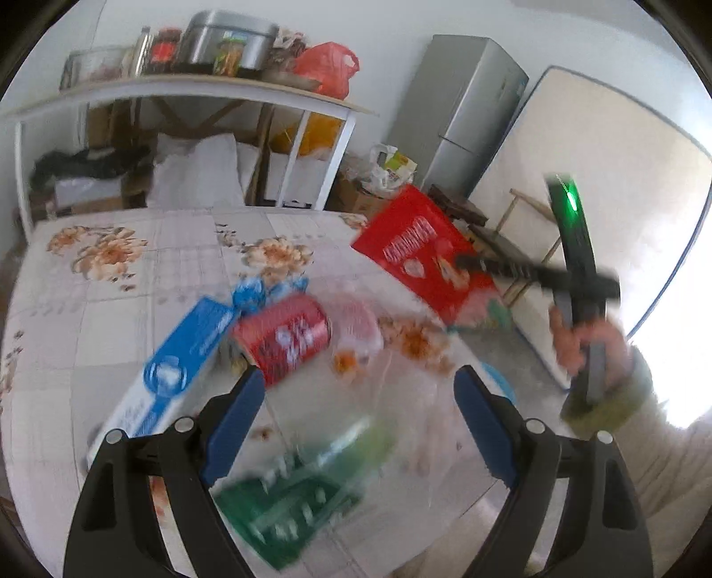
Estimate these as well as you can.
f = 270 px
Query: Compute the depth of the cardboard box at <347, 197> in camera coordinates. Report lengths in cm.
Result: approx. 152.0 cm
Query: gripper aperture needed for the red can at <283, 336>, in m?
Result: approx. 0.058 m
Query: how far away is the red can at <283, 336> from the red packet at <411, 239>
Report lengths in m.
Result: approx. 0.169 m
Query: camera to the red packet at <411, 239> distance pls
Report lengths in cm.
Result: approx. 29.0 cm
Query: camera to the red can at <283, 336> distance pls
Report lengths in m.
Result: approx. 0.222 m
